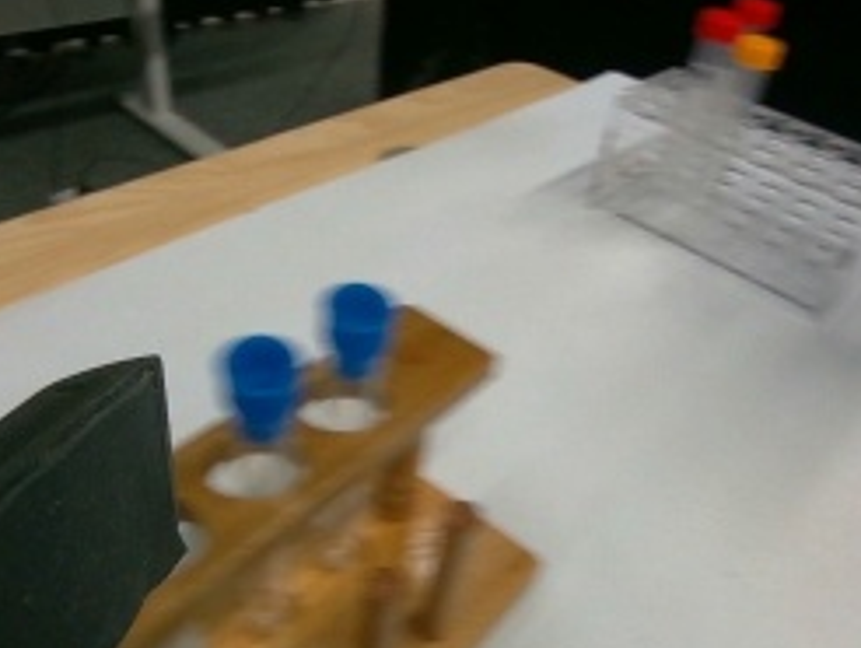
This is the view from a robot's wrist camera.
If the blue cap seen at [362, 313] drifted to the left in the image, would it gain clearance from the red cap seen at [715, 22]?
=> yes
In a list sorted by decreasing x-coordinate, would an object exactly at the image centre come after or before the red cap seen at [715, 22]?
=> after
